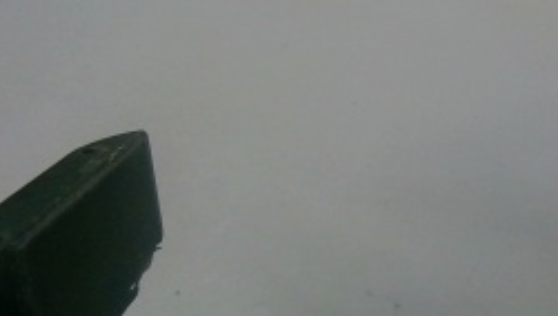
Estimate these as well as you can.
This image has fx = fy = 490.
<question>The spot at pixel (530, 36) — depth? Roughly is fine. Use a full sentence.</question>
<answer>The distance between the lens and the spot at pixel (530, 36) is 21 centimetres.</answer>
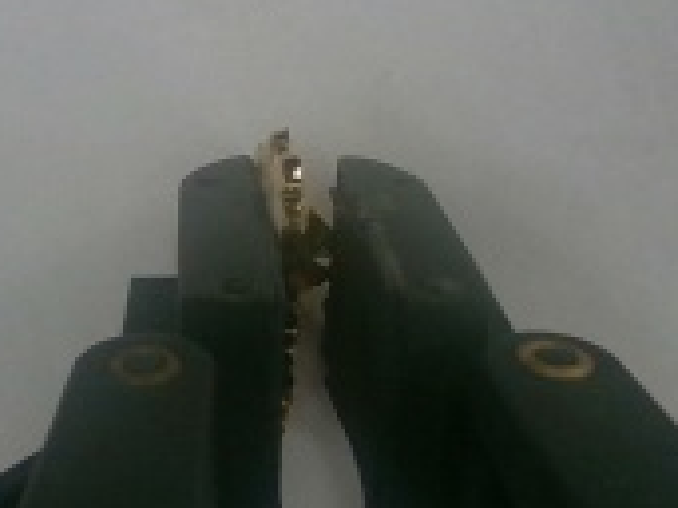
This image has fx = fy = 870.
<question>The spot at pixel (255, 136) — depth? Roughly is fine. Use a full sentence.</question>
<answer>The distance between the lens and the spot at pixel (255, 136) is 12 centimetres.</answer>
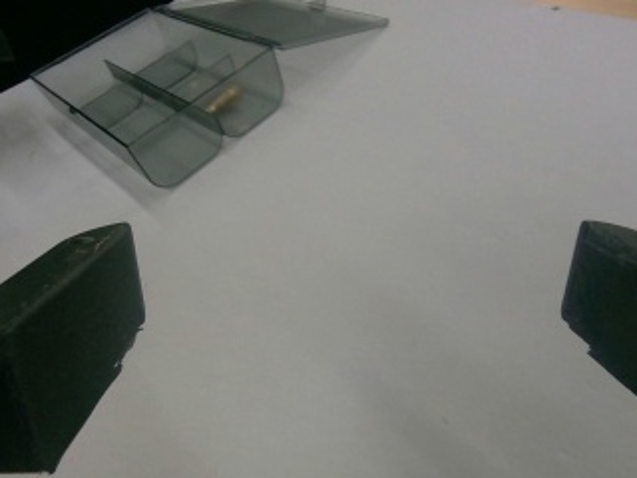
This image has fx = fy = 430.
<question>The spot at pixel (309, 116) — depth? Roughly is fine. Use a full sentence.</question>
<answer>The distance between the lens and the spot at pixel (309, 116) is 31 centimetres.</answer>
